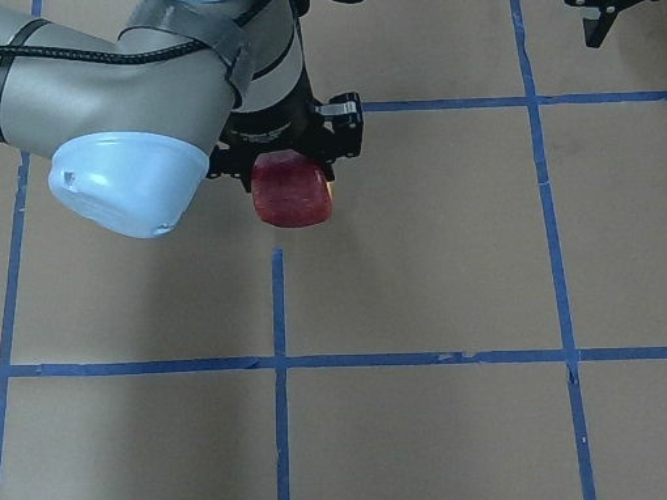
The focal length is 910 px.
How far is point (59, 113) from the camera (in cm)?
48.6
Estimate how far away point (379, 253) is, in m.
0.820
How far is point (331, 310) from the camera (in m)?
0.800
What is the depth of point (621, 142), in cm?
85.2
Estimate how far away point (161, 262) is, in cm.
82.8
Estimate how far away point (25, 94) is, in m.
0.491
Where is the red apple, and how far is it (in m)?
(289, 189), 0.753 m
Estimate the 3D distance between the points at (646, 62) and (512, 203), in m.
0.201
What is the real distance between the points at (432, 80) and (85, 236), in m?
0.362
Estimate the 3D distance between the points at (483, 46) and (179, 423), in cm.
45.6
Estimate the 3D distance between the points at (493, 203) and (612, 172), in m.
0.114
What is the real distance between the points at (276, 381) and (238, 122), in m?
0.267
